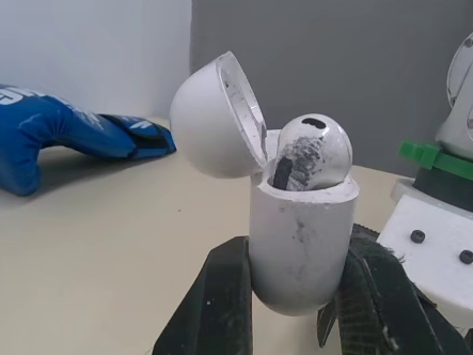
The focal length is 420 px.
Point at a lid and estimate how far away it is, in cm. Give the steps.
Pixel: (217, 117)
Edges: (194, 74), (242, 177)
Apparent span = √((242 - 194)² + (177 - 74)²) = 114 px
Physical span ≈ 2.0 cm
Distance = focal length × physical span / apparent span = 420 × 2.0 / 114 = 7.4 cm
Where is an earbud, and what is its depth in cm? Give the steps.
Pixel: (314, 159)
Edges: (312, 114), (312, 189)
Apparent span = 189 - 114 = 75 px
Physical span ≈ 1.4 cm
Distance = focal length × physical span / apparent span = 420 × 1.4 / 75 = 7.8 cm
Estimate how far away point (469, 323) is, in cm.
15.3
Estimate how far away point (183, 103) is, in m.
0.07
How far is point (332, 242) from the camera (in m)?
0.08
